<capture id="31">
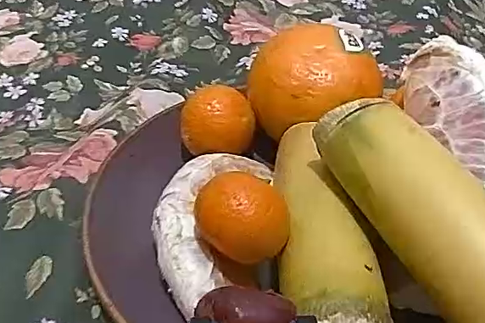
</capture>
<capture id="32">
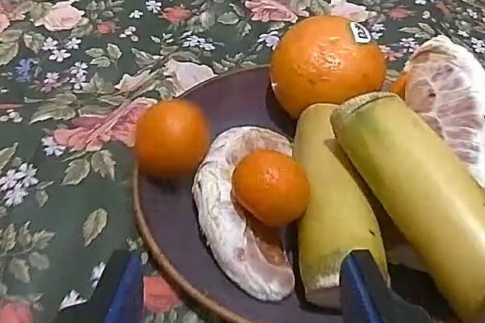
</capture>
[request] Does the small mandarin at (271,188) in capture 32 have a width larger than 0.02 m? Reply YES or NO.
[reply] YES
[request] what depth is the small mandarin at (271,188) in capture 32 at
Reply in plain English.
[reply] Seen from the camera, the small mandarin at (271,188) in capture 32 lies at a depth of 0.192 m.
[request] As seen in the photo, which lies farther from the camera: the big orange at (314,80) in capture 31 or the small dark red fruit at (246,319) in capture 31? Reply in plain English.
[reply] Comparing the small dark red fruit at (246,319) in capture 31 and the big orange at (314,80) in capture 31, the more distant object is the big orange.
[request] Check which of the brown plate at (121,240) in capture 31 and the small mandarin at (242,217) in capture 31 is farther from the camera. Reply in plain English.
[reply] Of the brown plate at (121,240) in capture 31 and the small mandarin at (242,217) in capture 31, the camera is farther from the brown plate.
